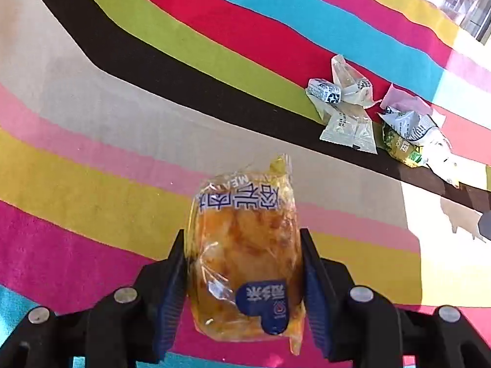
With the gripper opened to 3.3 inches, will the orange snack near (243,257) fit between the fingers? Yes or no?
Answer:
Yes.
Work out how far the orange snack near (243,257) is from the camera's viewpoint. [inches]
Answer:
Roughly 3 inches from the viewpoint.
